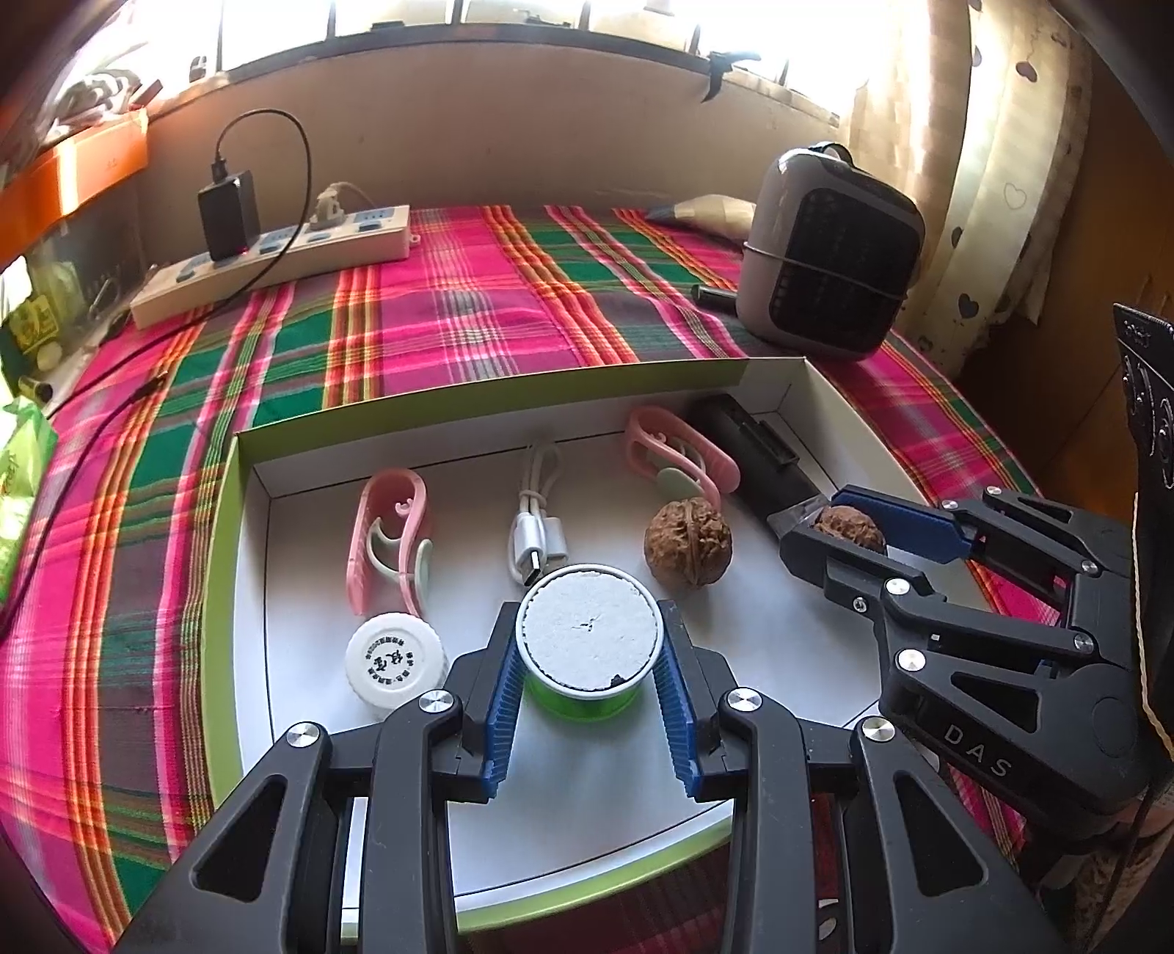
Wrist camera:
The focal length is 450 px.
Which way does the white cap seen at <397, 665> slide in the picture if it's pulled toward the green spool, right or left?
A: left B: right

B

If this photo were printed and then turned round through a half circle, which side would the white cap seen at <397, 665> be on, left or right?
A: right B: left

A

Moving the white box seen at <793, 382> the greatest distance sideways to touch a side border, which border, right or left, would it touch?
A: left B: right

A

